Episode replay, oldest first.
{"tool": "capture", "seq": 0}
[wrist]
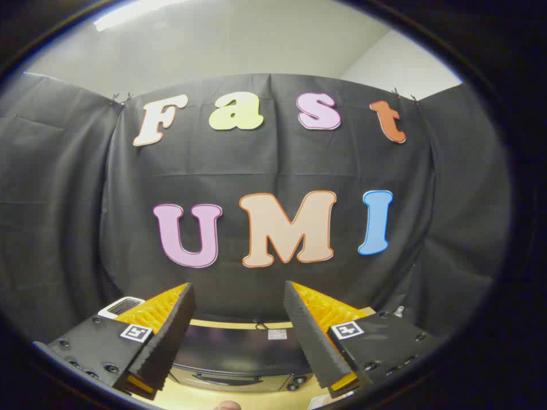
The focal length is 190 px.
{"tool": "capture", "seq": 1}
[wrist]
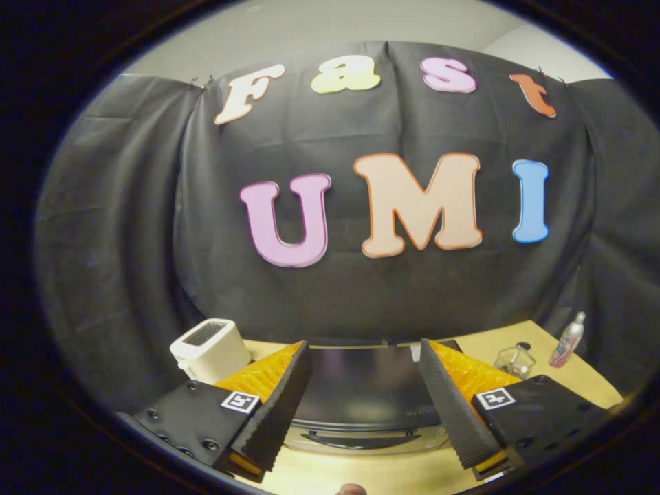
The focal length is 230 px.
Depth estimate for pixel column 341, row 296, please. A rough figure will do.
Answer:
~65 cm
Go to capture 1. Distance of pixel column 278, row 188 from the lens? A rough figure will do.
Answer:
~64 cm
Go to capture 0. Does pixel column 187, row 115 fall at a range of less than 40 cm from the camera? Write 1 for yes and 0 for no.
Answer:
0
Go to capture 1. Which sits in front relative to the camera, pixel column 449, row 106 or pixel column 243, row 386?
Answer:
Pixel column 243, row 386
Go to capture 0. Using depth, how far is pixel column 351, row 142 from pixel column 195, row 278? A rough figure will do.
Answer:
~90 cm
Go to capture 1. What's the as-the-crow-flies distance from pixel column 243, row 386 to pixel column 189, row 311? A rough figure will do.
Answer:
~92 cm
